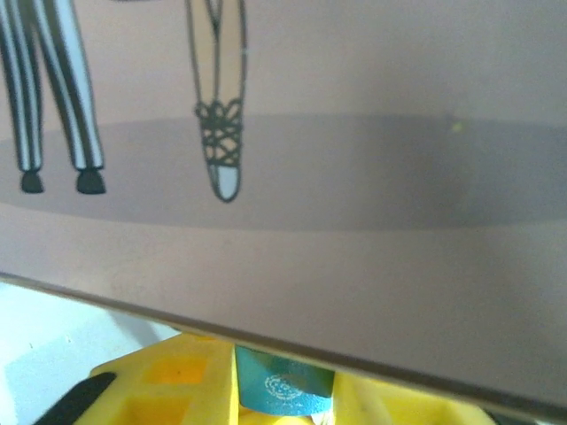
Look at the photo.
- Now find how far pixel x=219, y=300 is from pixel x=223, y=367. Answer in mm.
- about 31 mm
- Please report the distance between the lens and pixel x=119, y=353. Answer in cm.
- about 20.4 cm
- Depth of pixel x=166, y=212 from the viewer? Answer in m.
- about 0.044 m
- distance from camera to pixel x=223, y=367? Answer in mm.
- about 67 mm
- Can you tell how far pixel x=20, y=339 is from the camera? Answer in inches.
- about 10.1 in
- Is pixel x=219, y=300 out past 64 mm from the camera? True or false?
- false
